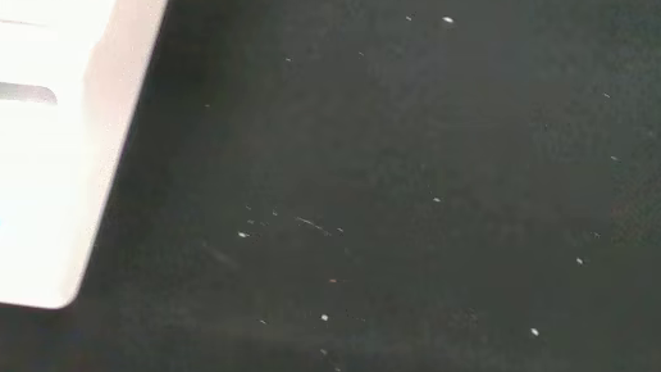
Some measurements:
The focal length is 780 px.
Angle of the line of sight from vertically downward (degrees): 24
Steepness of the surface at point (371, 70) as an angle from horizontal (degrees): 0
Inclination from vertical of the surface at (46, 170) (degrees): 66
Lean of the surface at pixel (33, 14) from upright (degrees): 89
